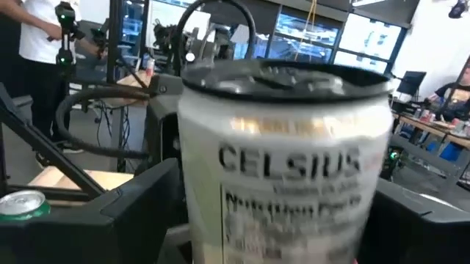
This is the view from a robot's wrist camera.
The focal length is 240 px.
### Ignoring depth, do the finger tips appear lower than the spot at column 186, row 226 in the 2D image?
no

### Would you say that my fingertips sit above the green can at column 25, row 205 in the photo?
yes

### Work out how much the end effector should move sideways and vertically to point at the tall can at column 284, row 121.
right by 0.000 m and up by 0.040 m

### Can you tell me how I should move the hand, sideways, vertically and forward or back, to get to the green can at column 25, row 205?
left by 0.316 m, down by 0.170 m and forward by 0.188 m

